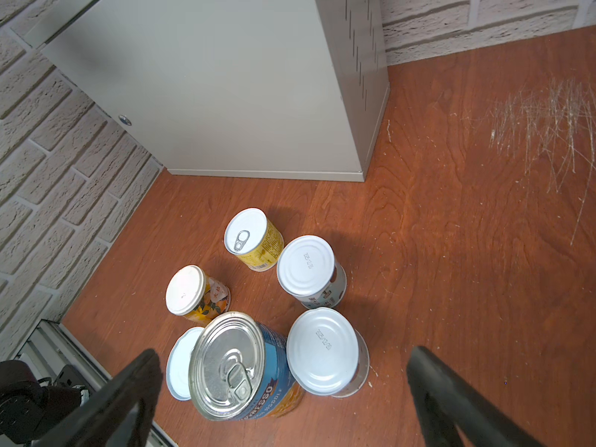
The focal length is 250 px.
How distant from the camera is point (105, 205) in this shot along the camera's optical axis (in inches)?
26.33

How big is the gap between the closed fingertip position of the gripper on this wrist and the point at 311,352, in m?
0.181

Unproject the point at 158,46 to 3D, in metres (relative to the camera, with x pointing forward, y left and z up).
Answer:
(0.320, 0.187, 0.222)

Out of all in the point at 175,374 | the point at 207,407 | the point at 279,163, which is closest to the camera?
the point at 207,407

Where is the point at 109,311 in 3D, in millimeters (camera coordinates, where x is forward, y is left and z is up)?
(501, 392, -172)

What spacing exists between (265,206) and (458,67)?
0.418m

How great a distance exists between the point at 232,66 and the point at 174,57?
3.52 inches

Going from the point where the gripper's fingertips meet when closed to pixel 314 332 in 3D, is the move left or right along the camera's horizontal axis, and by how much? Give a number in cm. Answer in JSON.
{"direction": "right", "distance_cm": 2.4}

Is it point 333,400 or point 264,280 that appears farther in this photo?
point 264,280

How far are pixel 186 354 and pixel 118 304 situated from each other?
0.297 meters

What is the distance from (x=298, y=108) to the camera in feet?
1.089

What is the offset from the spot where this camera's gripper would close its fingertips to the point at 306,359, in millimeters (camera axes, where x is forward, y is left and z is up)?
(163, -14, -80)

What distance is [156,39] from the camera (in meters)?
0.312

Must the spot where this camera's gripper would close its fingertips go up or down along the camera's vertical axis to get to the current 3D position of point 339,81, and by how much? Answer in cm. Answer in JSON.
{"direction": "up", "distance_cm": 19.9}

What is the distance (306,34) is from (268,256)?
0.269 metres

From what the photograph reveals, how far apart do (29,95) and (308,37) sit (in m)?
0.663

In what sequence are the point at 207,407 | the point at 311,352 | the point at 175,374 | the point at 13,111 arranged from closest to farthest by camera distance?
the point at 207,407 < the point at 311,352 < the point at 175,374 < the point at 13,111

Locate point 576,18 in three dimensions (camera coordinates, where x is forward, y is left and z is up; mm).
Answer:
(419, -437, 302)

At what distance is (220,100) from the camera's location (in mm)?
369

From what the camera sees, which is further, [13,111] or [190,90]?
[13,111]

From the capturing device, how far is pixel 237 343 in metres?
0.245

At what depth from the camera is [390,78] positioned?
1.686 ft

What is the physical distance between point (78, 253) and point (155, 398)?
75.3 cm

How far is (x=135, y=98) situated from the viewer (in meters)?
0.439

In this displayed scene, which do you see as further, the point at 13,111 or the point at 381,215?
the point at 13,111

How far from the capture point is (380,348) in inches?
11.54

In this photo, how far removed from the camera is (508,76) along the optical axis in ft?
1.339
